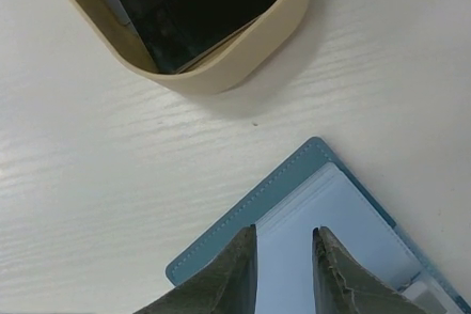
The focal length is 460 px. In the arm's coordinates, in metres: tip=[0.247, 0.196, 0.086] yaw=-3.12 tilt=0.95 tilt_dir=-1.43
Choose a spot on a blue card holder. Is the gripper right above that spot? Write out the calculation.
Blue card holder: at (311, 197)
Spot straight below the gripper: (310, 226)
Offset right in the image ≈ 0.001 m
Offset up in the image ≈ 0.014 m
Image right, in the arm's axes = (cos(yaw), sin(yaw)) = (cos(-3.12), sin(-3.12)) = (-1.000, -0.022)
Image up, in the arm's axes = (-sin(yaw), cos(yaw)) = (0.022, -1.000)
Move = offset right · image right + offset up · image up = 0.001 · (-1.000, -0.022) + 0.014 · (0.022, -1.000) = (-0.001, -0.014) m
Target = tip + move = (0.247, 0.196) + (-0.001, -0.014) = (0.246, 0.182) m
Distance to move = √((-0.001)² + (-0.014)²) = 0.014 m
Lined up (within 0.02 m)? 0.014 < 0.02, so yes
